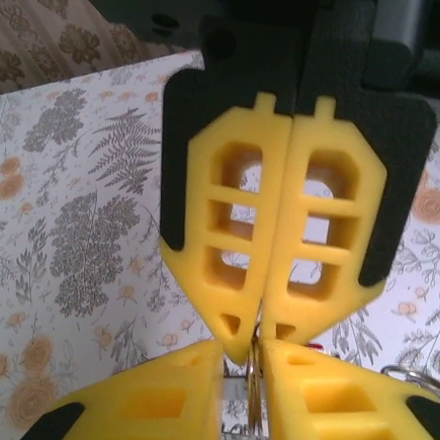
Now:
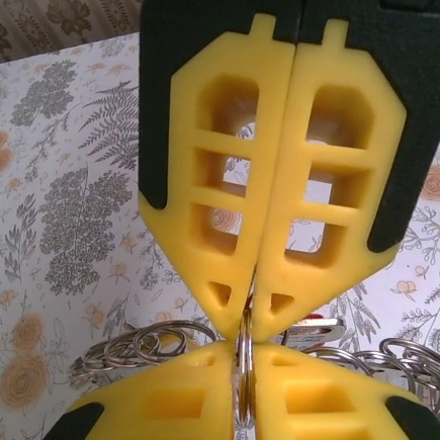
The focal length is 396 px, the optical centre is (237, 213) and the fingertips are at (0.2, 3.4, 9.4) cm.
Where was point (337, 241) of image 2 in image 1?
[332, 277]
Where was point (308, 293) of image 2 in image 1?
[307, 323]
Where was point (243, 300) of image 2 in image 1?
[251, 330]
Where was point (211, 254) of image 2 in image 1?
[223, 289]
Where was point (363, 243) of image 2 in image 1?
[355, 279]
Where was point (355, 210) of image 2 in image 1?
[347, 252]
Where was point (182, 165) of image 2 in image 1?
[197, 214]
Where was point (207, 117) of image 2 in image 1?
[218, 172]
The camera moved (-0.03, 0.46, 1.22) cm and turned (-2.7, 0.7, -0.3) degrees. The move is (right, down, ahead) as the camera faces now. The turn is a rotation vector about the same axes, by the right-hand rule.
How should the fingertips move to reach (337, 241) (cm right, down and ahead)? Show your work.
Same point in image 1: (332, 277)
Lens distortion: small
Corrected for the turn = (332, 277) rotated by (2.7, -0.7, 0.3) degrees = (326, 258)
Shift in y = 258 − 241 = 17 px
Pixels from centre = 258 − 213 = 45 px
Depth = (focal length × move down − pixels from centre × move ahead) ÷ shift = (396 × 0.46 − 45 × 1.22) ÷ 17 = (182.16 − 54.9) ÷ 17 = 127.26 ÷ 17 = 7.5 cm
Right of the camera = (x − centre x) × depth ÷ focal length = (337 − 237) × 7.5 ÷ 396 = 1.9 cm
Down from the camera = (y − centre y) × depth ÷ focal length = (241 − 213) × 7.5 ÷ 396 = 0.5 cm
Offset = (right, down, depth) − fingertips = (1.9, 0.5, 7.5) − (0.2, 3.4, 9.4) = (1.7, -2.9, -1.9) cm
Between the fingers? no
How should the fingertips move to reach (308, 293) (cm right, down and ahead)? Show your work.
Same point in image 1: (307, 323)
Lens distortion: small
Corrected for the turn = (307, 323) rotated by (2.7, -0.7, 0.3) degrees = (301, 303)
Shift in y = 303 − 293 = 10 px
Pixels from centre = 303 − 213 = 90 px
Depth = (focal length × move down − pixels from centre × move ahead) ÷ shift = (396 × 0.46 − 90 × 1.22) ÷ 10 = (182.16 − 109.8) ÷ 10 = 72.36 ÷ 10 = 7.2 cm
Right of the camera = (x − centre x) × depth ÷ focal length = (308 − 237) × 7.2 ÷ 396 = 1.3 cm
Down from the camera = (y − centre y) × depth ÷ focal length = (293 − 213) × 7.2 ÷ 396 = 1.5 cm
Offset = (right, down, depth) − fingertips = (1.3, 1.5, 7.2) − (0.2, 3.4, 9.4) = (1.1, -1.9, -2.2) cm
Between the fingers? no
